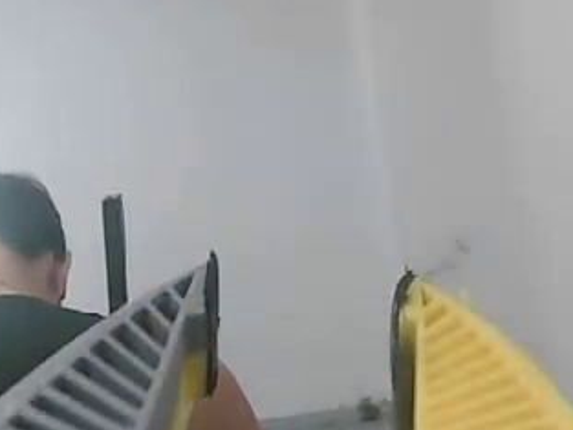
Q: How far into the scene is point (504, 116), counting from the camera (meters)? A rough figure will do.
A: About 1.64 meters
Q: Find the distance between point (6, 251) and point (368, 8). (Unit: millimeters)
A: About 1104 millimeters
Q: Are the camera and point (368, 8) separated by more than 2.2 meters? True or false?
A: False
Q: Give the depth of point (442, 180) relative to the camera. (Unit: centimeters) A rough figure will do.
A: About 169 centimeters
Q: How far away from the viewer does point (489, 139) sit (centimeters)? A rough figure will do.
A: About 168 centimeters
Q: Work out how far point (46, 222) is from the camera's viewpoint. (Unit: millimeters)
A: About 834 millimeters
